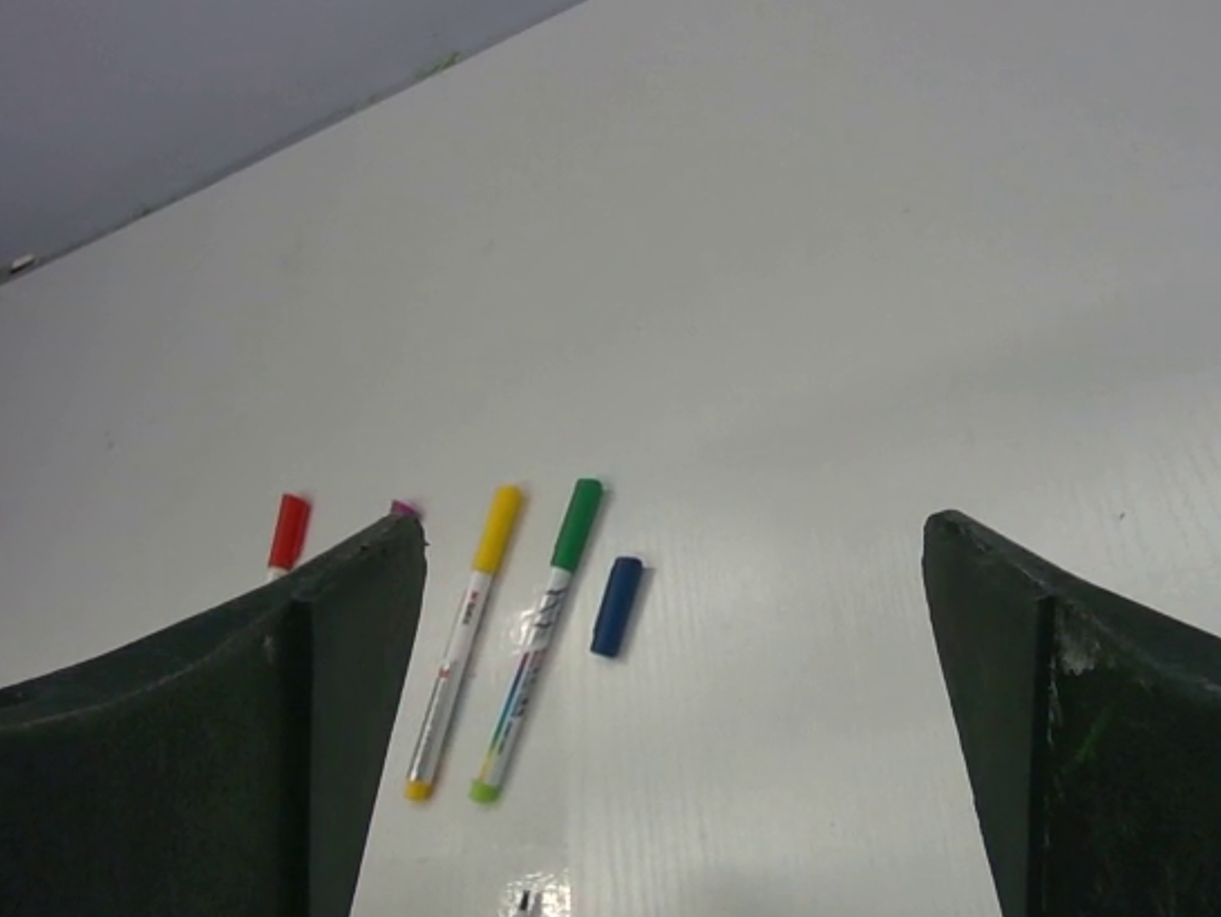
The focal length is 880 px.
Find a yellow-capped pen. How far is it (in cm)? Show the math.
Pixel: (432, 739)
Edges: (414, 800), (511, 486)
Span in pixels = sqrt((511 - 414)^2 + (800 - 486)^2) = 329 px
Actual span: about 14.1 cm
Depth = focal length * actual span / span in pixels = 880 * 14.1 / 329 = 37.7 cm
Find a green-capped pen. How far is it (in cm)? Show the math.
Pixel: (587, 495)
Edges: (481, 802), (593, 479)
Span in pixels = sqrt((593 - 481)^2 + (802 - 479)^2) = 342 px
Actual span: about 14.1 cm
Depth = focal length * actual span / span in pixels = 880 * 14.1 / 342 = 36.3 cm
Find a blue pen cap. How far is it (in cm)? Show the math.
Pixel: (616, 604)
Edges: (603, 653), (629, 558)
Span in pixels = sqrt((629 - 603)^2 + (653 - 558)^2) = 98 px
Actual span: about 4.0 cm
Depth = focal length * actual span / span in pixels = 880 * 4.0 / 98 = 35.9 cm
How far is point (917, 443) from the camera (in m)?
0.344
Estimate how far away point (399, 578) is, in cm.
13.6
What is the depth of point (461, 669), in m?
0.386
